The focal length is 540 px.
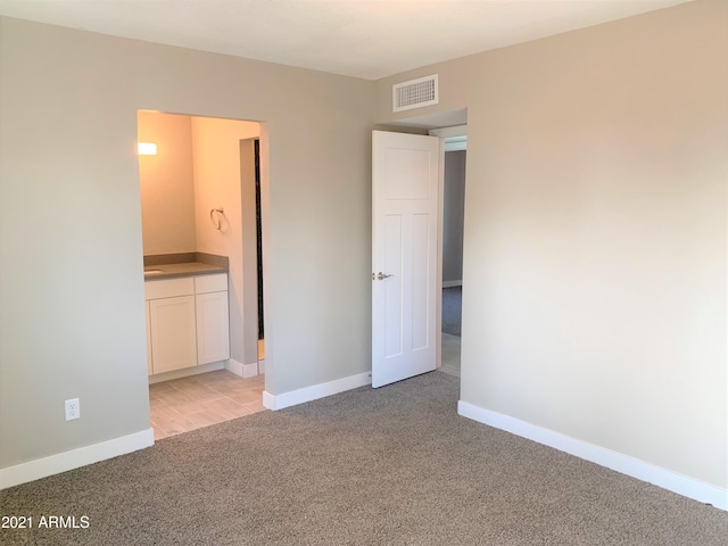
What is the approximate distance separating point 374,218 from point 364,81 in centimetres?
111

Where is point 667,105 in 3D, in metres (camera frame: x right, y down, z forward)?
(1.54, -0.85, 2.74)

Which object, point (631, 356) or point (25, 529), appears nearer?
point (25, 529)

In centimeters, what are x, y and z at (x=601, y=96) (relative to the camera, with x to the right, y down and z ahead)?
(131, -98, 300)

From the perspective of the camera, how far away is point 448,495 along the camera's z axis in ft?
9.23

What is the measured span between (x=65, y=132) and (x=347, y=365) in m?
2.60

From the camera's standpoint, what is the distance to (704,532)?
2.49 metres

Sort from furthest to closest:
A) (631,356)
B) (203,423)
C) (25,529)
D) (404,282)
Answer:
(404,282) > (203,423) > (631,356) > (25,529)

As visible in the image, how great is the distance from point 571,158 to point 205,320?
320 centimetres

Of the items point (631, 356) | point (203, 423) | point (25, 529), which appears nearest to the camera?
point (25, 529)

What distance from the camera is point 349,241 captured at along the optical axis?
14.2ft

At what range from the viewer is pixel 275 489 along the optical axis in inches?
113

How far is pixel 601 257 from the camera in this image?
306cm

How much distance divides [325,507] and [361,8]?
248 cm

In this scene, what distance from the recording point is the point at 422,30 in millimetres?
3033

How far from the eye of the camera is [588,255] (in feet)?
10.2

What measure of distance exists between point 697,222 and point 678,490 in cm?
140

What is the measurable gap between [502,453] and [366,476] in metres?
0.87

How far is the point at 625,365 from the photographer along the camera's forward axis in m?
3.02

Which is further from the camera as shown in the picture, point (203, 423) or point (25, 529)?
point (203, 423)

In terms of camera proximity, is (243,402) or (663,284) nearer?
(663,284)

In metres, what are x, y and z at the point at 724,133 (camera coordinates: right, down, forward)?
(1.71, -0.66, 2.57)

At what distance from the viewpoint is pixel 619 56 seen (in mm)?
2898
